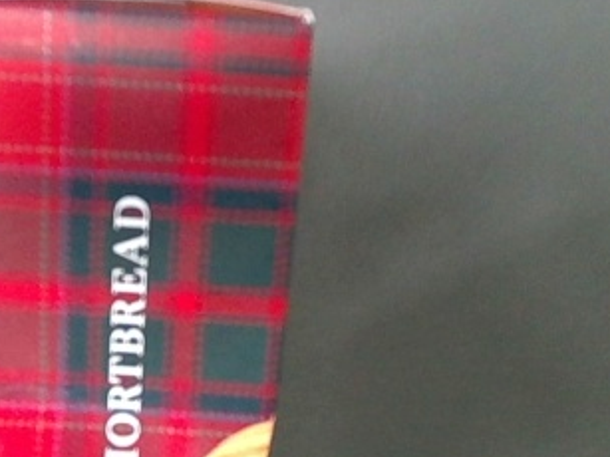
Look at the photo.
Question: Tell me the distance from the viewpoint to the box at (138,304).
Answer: Approximately 9.0 centimetres.

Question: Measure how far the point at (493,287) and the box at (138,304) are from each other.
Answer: Approximately 18.5 centimetres.

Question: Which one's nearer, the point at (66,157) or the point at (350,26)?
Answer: The point at (66,157).

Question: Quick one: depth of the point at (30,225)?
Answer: Approximately 8.6 centimetres.

